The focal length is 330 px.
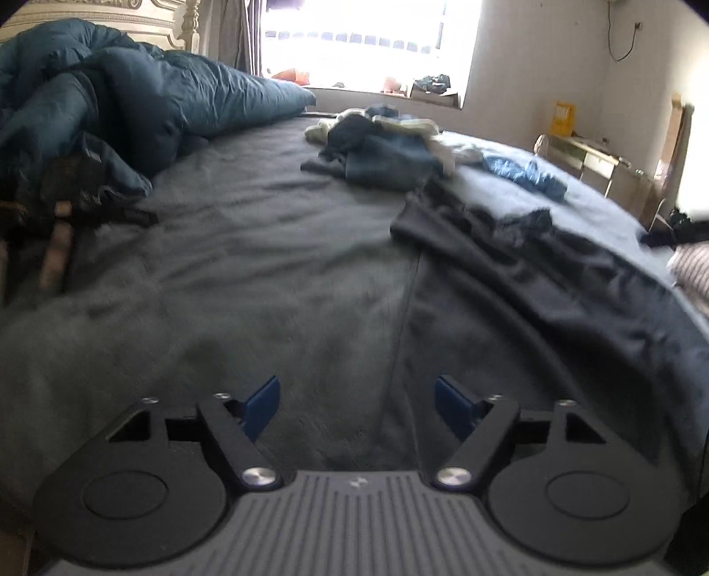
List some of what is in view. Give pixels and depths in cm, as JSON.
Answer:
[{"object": "bare grey bed", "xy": [231, 283], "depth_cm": 30.3}]

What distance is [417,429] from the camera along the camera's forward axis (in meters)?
0.206

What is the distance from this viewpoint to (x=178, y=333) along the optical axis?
0.778ft

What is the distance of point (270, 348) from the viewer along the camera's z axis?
242 millimetres

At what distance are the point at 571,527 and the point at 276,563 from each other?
5.1 cm

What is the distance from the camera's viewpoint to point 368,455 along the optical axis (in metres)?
0.188

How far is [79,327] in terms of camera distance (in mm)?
218

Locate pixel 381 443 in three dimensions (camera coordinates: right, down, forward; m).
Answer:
(0.015, 0.091, 0.196)

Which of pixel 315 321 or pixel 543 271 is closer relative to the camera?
pixel 315 321

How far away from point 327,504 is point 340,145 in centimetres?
72.0

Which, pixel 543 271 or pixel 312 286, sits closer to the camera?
pixel 312 286

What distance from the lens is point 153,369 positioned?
0.677ft

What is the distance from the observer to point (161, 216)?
0.417m

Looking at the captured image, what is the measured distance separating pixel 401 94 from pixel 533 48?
109.4cm

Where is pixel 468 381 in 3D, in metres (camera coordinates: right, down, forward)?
(0.087, 0.063, 0.243)

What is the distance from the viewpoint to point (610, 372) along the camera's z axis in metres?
0.241

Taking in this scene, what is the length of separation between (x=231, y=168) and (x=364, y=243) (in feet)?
1.359

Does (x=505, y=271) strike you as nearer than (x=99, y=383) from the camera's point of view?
No
